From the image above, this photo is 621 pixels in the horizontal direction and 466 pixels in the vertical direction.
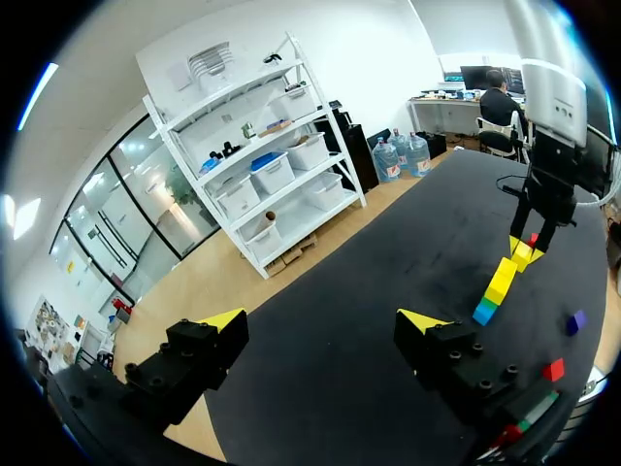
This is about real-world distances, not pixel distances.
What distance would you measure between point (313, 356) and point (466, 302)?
0.285 metres

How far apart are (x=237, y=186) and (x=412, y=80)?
274.7 cm

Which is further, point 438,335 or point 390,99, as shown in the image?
point 390,99

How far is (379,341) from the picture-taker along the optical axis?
0.978 ft

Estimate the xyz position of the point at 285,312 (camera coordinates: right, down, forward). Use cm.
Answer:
(-7.4, 16.2, 41.7)

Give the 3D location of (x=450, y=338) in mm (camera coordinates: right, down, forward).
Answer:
(51, 39, 60)

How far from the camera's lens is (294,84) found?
3.726 feet

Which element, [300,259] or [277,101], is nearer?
[277,101]

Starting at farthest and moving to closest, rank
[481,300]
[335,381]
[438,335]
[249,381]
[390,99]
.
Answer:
[390,99] → [249,381] → [335,381] → [481,300] → [438,335]

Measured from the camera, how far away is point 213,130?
1386 mm

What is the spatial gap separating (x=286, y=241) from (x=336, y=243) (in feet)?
1.316

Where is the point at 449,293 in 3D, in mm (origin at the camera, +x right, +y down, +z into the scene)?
(231, 101, 302)

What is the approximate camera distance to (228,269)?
6.520 ft

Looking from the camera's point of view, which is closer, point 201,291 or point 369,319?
point 369,319

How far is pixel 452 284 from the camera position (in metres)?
0.312

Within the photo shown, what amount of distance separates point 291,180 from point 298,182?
0.053 meters

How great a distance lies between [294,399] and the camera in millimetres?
261

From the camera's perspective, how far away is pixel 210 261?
227.2cm

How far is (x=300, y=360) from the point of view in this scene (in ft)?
1.049

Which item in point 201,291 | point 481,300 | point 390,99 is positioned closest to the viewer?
point 481,300

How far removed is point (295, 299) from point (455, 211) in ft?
1.476

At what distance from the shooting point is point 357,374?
0.878 ft

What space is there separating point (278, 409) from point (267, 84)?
2042 millimetres
